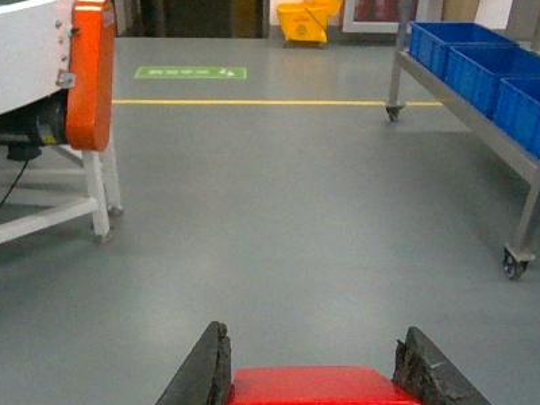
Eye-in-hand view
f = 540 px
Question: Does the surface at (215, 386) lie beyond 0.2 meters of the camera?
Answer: nope

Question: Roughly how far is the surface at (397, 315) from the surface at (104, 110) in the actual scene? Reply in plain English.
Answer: Estimated: 1.08 meters.

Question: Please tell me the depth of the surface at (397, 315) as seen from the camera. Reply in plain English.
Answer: The camera is 1.65 meters from the surface at (397, 315).

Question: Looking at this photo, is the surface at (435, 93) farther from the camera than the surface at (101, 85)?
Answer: yep

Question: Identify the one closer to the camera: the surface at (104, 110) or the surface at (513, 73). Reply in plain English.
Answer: Looks like the surface at (104, 110).

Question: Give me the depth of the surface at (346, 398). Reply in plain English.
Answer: Looks like 0.08 meters.

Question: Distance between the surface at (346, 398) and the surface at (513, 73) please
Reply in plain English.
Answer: Roughly 2.64 meters.

